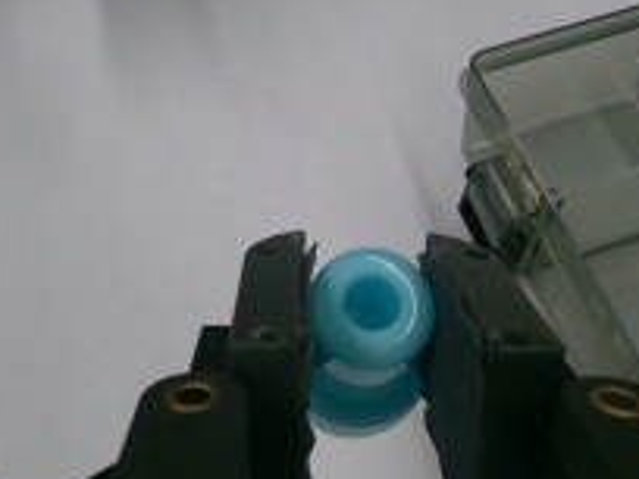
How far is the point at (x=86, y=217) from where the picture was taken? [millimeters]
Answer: 217 millimeters
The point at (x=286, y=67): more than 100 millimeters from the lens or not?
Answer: yes
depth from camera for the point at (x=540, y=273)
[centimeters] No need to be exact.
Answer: 18 centimeters
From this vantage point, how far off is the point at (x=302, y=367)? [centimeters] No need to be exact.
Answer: 8 centimeters
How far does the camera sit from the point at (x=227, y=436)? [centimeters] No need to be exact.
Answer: 6 centimeters
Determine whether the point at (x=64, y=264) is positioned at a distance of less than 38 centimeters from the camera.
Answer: yes
